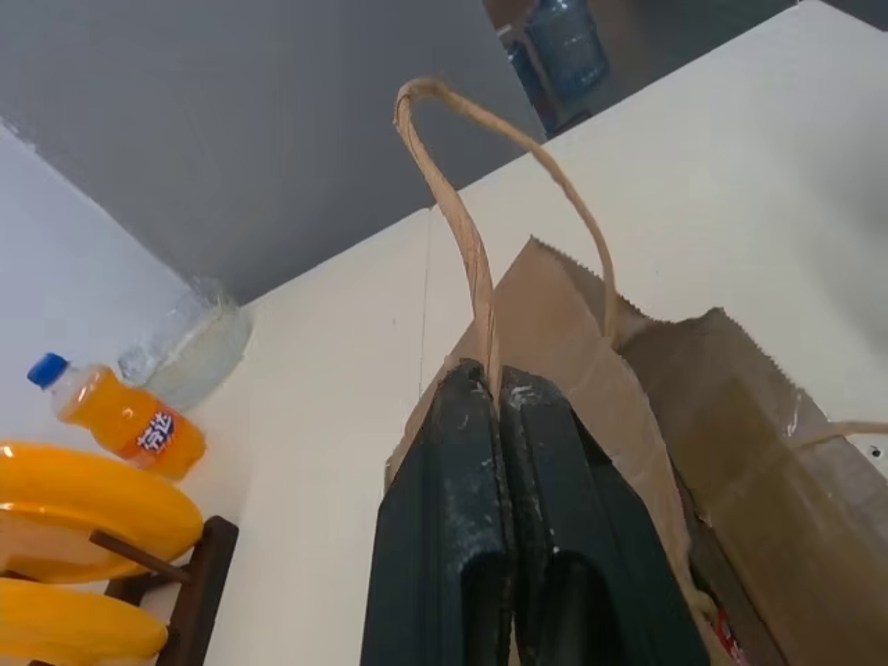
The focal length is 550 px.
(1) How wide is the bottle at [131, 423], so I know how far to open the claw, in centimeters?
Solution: 5.3
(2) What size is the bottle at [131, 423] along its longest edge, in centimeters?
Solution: 15.3
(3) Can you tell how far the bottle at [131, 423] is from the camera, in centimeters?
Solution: 46.9
